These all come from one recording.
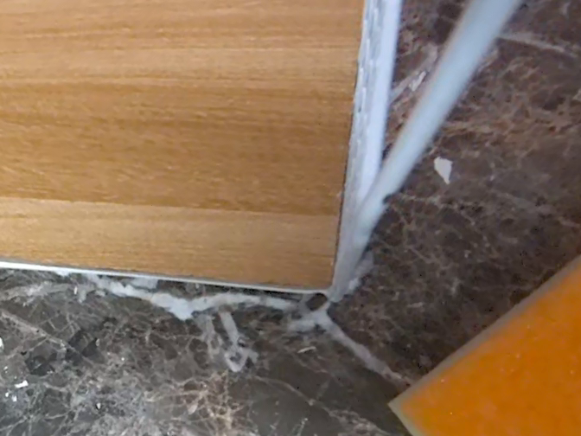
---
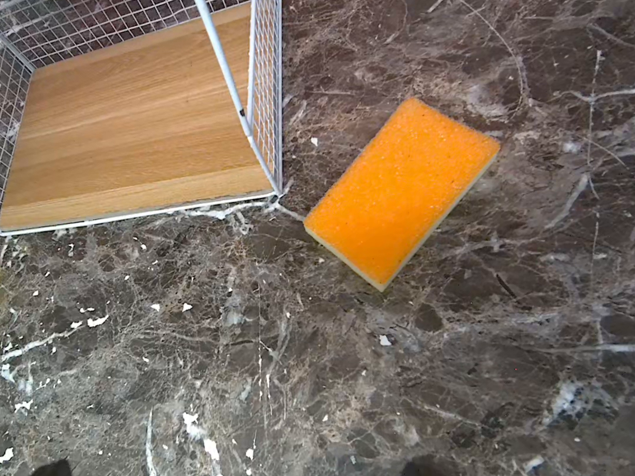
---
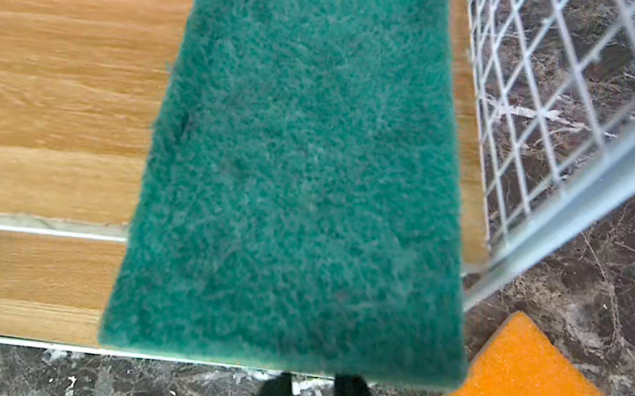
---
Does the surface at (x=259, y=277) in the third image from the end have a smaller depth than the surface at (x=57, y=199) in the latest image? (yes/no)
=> no
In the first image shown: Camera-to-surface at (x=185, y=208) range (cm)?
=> about 20.8 cm
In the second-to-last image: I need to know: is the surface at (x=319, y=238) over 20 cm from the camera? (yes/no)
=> yes
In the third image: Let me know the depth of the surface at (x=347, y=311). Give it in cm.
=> about 9.1 cm
